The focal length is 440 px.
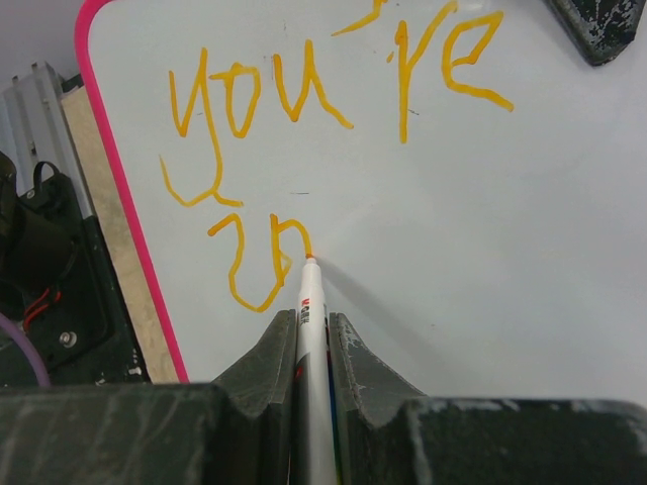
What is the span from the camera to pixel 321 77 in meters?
0.16

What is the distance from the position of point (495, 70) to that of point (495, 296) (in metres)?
0.08

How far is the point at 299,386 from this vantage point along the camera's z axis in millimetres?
105

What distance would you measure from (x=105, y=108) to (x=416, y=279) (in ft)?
0.47

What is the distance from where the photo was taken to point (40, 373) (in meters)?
0.32

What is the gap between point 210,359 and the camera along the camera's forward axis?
218 millimetres

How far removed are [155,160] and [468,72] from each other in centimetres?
12.5

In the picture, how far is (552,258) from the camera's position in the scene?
0.16 metres

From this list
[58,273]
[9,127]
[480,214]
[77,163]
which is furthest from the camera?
[9,127]

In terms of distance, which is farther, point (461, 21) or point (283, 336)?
point (461, 21)

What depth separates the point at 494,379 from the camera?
0.18m

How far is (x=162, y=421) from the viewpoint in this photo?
0.03 meters

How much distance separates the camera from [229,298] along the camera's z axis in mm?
201

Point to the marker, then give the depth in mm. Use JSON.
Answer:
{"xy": [309, 304], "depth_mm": 140}

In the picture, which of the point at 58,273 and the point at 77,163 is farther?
the point at 77,163

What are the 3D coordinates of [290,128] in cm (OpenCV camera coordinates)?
(-1.2, -4.2, 16.5)

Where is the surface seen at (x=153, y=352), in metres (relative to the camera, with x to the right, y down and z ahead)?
(-0.136, 0.088, 0.348)

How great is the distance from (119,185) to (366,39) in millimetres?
119
